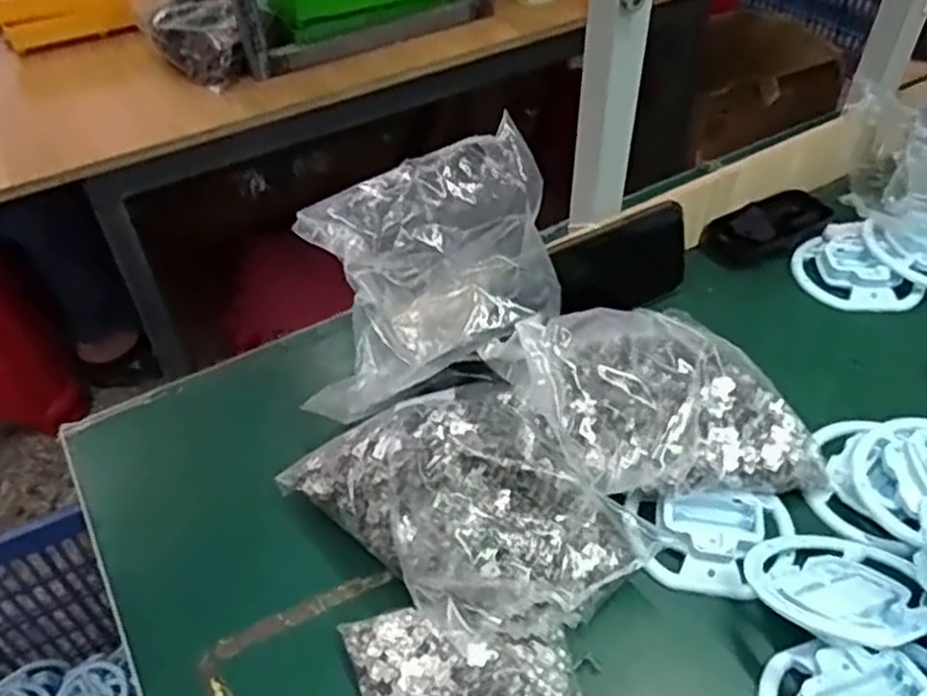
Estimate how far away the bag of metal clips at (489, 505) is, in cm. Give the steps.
Edge pixels: (371, 417), (582, 621)
Real size ≈ 18.1 cm
Apparent size = √((582 - 371)² + (621 - 417)²) = 293 px
Focal length ≈ 790 px
Distance from the camera = focal length · real size / apparent size = 790 · 18.1 / 293 = 48.8 cm
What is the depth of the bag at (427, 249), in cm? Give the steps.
Edge pixels: (302, 406), (559, 282)
Real size ≈ 19.0 cm
Apparent size = √((559 - 302)² + (406 - 282)²) = 285 px
Distance from the camera = focal length · real size / apparent size = 790 · 19.0 / 285 = 52.7 cm
